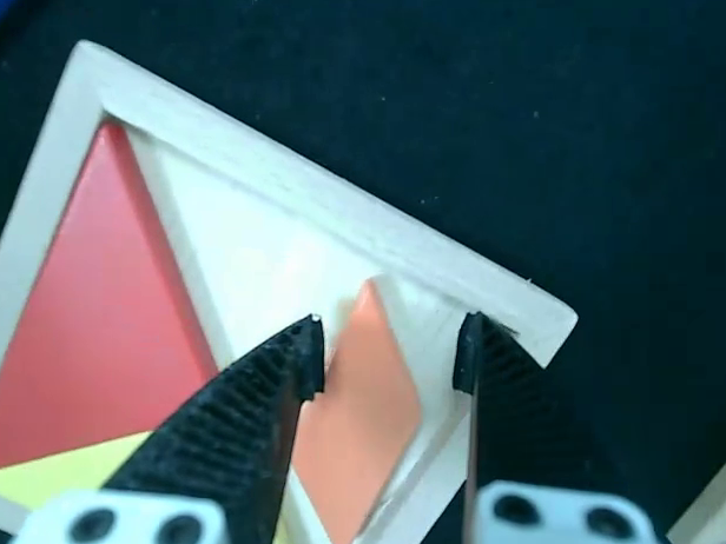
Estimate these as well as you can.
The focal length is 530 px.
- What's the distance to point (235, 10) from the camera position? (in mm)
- 114 millimetres
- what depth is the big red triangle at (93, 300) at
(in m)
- 0.125 metres
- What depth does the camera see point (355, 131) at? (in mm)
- 121 millimetres
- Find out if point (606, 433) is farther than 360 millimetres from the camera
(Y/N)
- N
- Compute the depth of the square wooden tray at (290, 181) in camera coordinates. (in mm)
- 122 millimetres
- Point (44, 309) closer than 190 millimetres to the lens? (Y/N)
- Y
